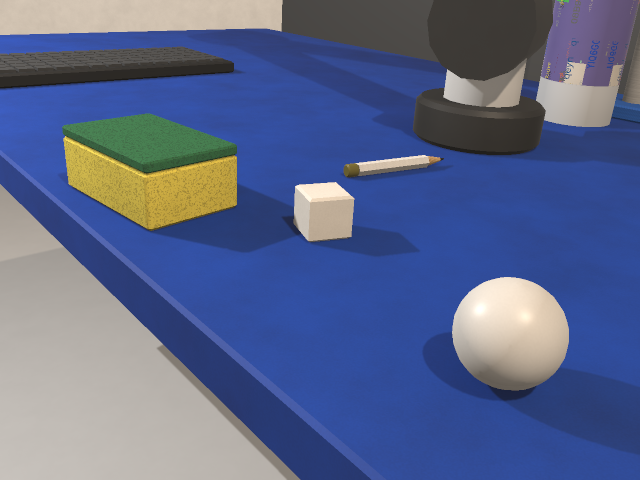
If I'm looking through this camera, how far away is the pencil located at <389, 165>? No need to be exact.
About 450 mm
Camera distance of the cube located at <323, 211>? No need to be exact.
About 329 mm
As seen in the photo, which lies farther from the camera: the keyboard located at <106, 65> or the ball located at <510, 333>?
The keyboard
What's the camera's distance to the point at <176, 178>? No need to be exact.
About 336 mm
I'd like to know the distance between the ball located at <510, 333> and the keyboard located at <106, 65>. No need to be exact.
About 635 mm
